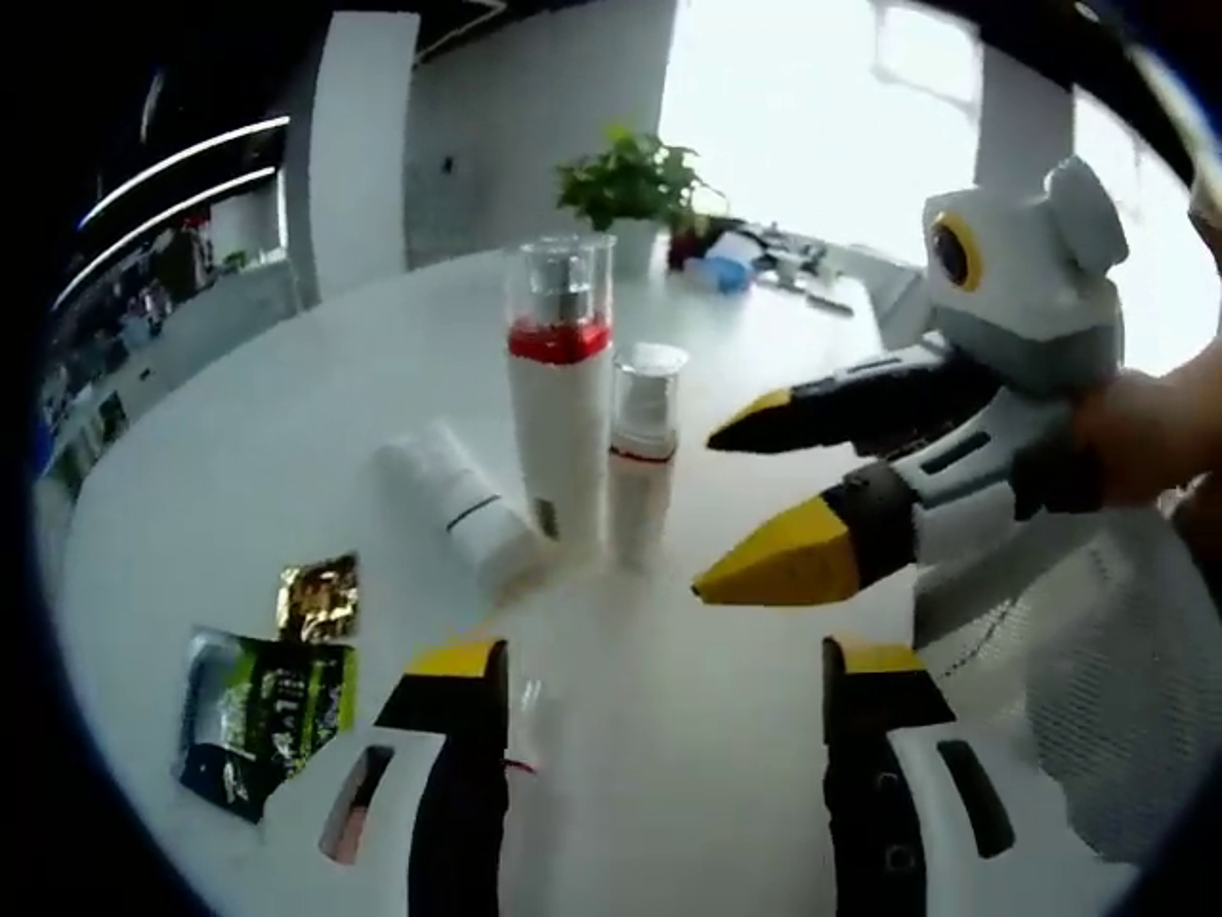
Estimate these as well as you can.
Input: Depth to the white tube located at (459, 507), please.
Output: The camera is 8.3 in from the white tube located at (459, 507).
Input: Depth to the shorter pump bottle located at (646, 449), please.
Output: The camera is 6.6 in from the shorter pump bottle located at (646, 449).
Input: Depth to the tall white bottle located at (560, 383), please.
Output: The camera is 6.2 in from the tall white bottle located at (560, 383).
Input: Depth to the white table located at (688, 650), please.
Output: The camera is 7.4 in from the white table located at (688, 650).
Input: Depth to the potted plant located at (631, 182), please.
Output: The camera is 27.7 in from the potted plant located at (631, 182).
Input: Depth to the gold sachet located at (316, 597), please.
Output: The camera is 6.7 in from the gold sachet located at (316, 597).
